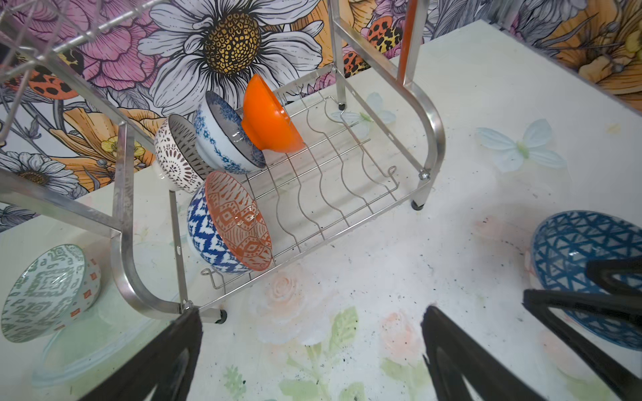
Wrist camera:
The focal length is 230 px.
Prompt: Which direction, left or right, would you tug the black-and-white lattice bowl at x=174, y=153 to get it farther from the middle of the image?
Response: left

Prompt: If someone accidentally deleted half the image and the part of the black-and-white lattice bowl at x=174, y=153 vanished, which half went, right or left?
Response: left

